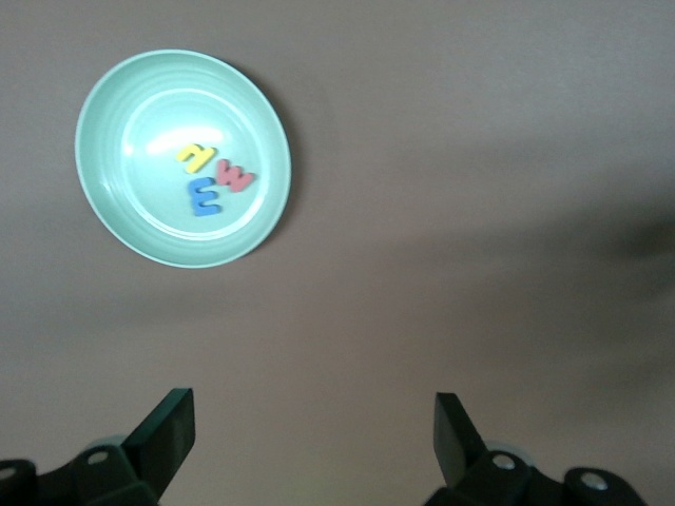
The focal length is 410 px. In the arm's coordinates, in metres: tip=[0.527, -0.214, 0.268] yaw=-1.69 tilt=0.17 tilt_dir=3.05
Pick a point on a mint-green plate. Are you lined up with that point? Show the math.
Mint-green plate: pixel (165, 100)
Spot straight below the gripper: (329, 249)
Error right in the picture ≈ -0.152 m
Error up in the picture ≈ 0.151 m
Picture right, in the arm's axes = (cos(yaw), sin(yaw)) = (cos(-1.69), sin(-1.69)) = (-0.119, -0.993)
Picture up, in the arm's axes = (-sin(yaw), cos(yaw)) = (0.993, -0.119)
Move = error right * picture right + error up * picture up = -0.152 * (-0.119, -0.993) + 0.151 * (0.993, -0.119) = (0.168, 0.133) m
New position = tip + move = (0.527, -0.214) + (0.168, 0.133) = (0.695, -0.081) m
Distance to move = sqrt(0.168^2 + 0.133^2) = 0.214 m
Lined up (within 0.02 m)? 0.214 >= 0.02, so no
